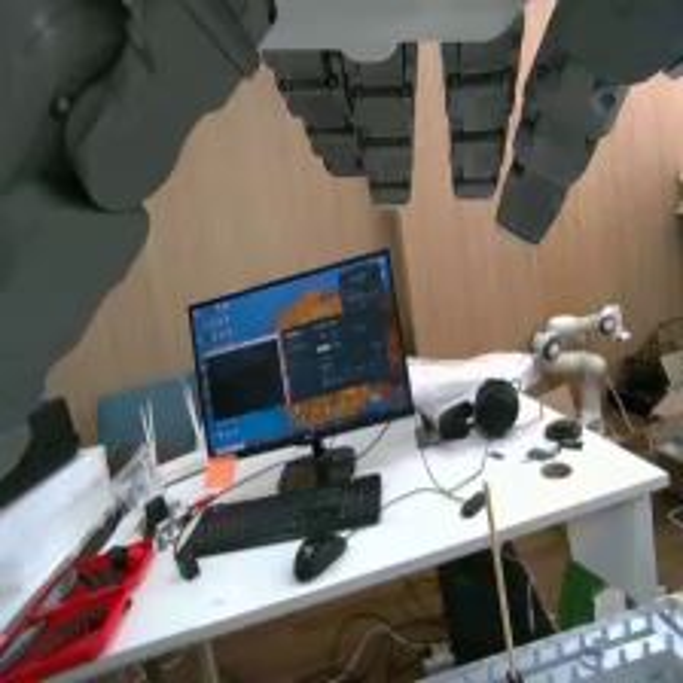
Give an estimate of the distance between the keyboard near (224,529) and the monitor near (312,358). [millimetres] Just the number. 370
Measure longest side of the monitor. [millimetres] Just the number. 532
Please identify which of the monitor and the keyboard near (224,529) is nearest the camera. keyboard
